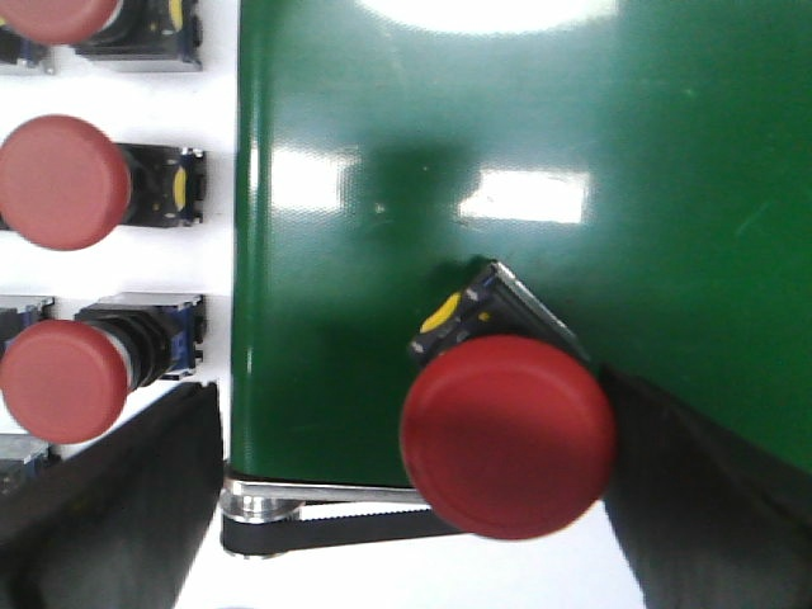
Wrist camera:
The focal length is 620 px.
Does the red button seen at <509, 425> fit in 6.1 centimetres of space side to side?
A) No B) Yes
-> B)
